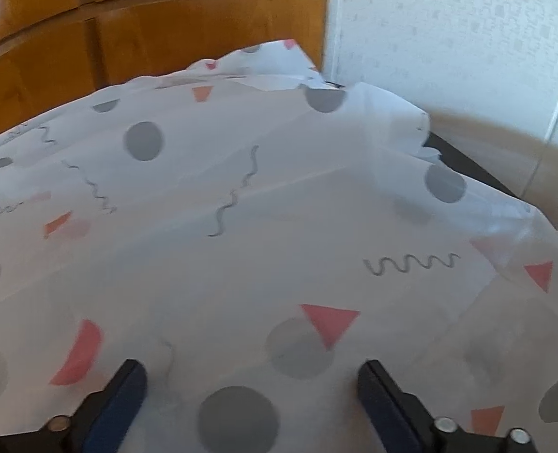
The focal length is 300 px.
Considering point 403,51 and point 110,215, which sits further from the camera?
point 403,51

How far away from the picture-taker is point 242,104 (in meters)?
0.202

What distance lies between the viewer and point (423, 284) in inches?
6.00

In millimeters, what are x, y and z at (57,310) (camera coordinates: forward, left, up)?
(122, 118, -40)

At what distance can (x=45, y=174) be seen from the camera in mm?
198

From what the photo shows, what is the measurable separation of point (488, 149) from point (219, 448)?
0.426m

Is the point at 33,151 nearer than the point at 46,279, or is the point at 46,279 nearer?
the point at 46,279

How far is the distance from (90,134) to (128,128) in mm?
92

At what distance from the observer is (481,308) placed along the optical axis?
0.140m

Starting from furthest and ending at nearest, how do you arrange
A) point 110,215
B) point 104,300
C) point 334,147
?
point 334,147 → point 110,215 → point 104,300

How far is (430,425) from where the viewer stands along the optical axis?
0.210 ft

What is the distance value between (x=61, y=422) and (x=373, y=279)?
153mm

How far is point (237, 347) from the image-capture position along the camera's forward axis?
119mm

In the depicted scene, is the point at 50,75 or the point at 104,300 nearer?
the point at 104,300

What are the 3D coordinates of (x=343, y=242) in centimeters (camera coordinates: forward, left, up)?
(17.1, -3.8, -0.9)

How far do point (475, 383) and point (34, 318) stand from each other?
9.16 inches

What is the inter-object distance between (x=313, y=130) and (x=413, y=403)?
7.25 inches

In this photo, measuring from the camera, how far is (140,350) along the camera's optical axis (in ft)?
0.370

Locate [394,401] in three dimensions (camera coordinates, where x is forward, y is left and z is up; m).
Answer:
(0.078, -0.039, -0.054)

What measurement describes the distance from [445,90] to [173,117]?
0.362 meters

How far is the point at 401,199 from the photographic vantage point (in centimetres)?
20.7

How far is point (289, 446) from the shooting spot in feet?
0.287

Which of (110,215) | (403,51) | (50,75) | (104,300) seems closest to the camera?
(104,300)
